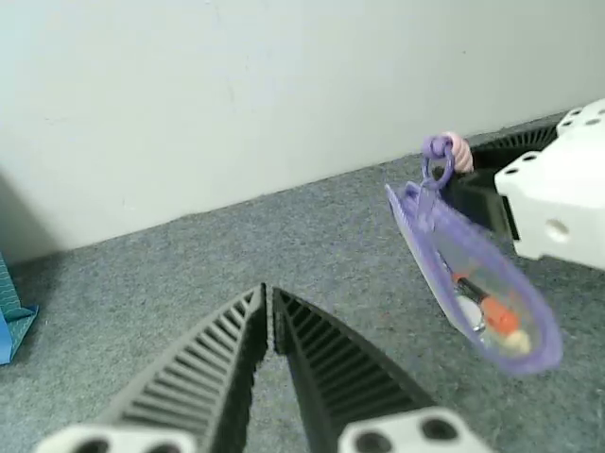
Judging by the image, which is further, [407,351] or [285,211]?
[285,211]

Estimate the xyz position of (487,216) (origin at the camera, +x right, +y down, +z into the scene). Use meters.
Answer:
(0.083, -0.005, 0.189)

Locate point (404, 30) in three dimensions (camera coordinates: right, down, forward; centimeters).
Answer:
(11.8, -22.5, 49.0)

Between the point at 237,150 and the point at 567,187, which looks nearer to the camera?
the point at 567,187

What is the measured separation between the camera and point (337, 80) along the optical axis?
1.679 feet

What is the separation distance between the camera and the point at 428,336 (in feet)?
1.372

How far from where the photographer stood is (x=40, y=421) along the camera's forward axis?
423mm

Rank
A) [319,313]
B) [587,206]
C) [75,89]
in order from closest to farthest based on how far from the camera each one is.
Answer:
[319,313]
[587,206]
[75,89]

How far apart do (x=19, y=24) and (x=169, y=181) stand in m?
0.224

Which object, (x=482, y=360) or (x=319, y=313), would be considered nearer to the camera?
(x=319, y=313)

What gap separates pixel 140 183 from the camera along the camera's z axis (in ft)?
1.788

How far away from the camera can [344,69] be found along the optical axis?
1.655ft

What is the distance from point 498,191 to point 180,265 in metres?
0.431

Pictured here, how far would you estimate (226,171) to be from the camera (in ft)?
1.838

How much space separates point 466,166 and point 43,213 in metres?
0.522

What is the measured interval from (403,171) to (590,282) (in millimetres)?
255

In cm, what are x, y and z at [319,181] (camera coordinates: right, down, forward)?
(2.7, -6.5, 59.9)

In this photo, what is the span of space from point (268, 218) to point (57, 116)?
0.877 feet

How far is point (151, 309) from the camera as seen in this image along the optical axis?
49.6 centimetres

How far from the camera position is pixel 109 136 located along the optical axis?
0.495 m

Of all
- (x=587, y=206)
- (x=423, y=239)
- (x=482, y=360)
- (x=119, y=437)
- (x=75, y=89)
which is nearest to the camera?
(x=119, y=437)

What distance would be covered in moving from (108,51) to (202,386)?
17.49 inches

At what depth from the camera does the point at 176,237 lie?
568 mm
